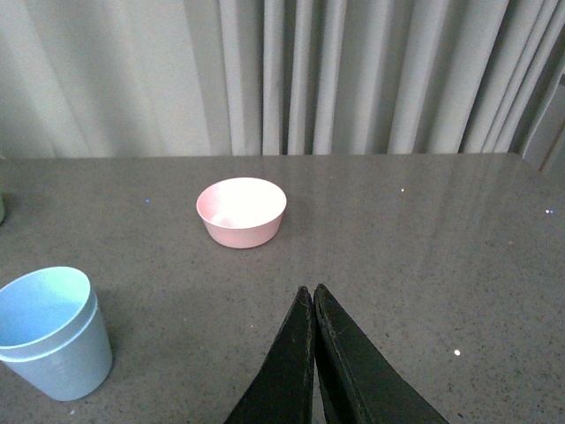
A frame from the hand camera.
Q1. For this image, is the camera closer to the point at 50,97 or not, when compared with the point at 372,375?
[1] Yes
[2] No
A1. 2

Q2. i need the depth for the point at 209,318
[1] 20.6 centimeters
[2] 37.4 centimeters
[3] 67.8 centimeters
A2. 2

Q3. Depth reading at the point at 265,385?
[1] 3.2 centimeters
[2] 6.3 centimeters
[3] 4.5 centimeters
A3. 2

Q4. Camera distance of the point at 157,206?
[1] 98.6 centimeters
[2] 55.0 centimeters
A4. 2

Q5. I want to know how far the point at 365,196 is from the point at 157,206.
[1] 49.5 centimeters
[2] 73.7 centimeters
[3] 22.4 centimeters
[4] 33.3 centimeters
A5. 4

